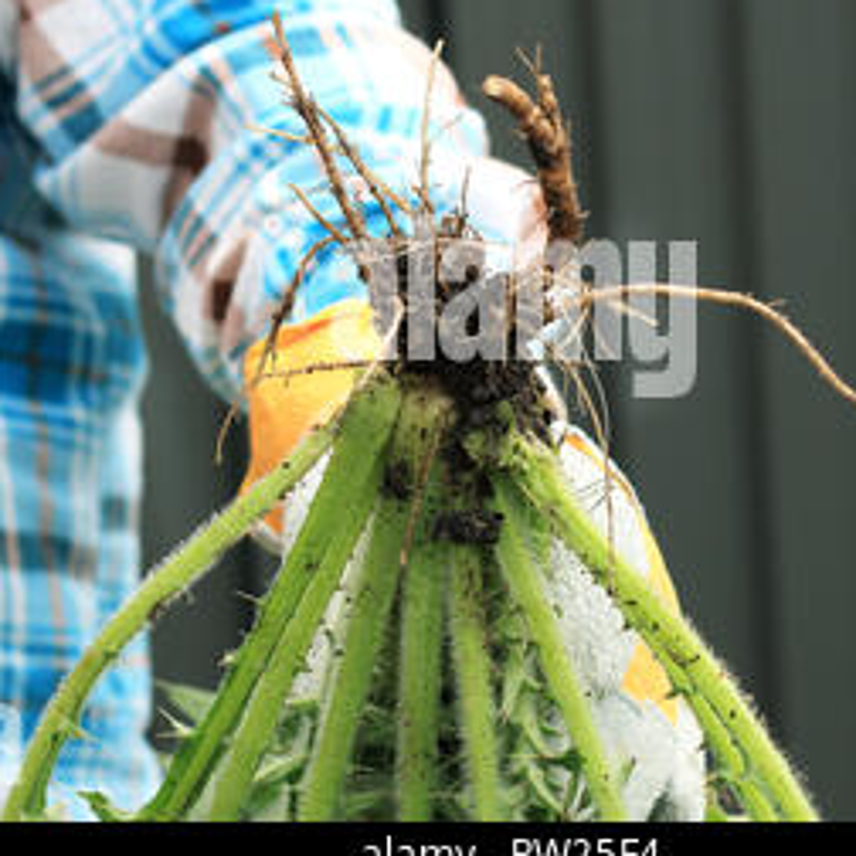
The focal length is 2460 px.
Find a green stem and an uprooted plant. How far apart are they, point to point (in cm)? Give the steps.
Green stem: pixel (310, 582), depth ~ 73.6 cm
Uprooted plant: pixel (433, 558), depth ~ 74.5 cm
Difference across the image ~ 3.7 cm
Depth difference = 74.5 - 73.6 = 0.9 cm
Distance = sqrt(difference across the image**2 + depth difference**2) = sqrt(3.7**2 + 0.9**2) = 3.8 cm
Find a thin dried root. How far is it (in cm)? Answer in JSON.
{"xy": [793, 337], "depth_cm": 81.9}
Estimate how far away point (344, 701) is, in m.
0.73
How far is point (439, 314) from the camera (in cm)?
76.8
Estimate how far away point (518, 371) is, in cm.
78.2
